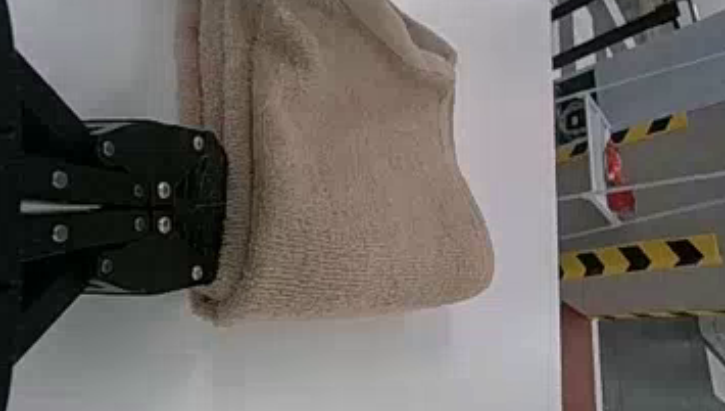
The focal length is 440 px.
The distance from the camera to pixel (242,348) is 211 mm.
Judging by eye, pixel (627,158) is 2055 mm from the camera.
From the viewpoint of this photo, pixel (568,309) is 2512 mm away.
Looking through the camera, pixel (344,391) is about 244 mm away.
Of pixel (270,240) and pixel (491,93), the camera is farther from pixel (491,93).
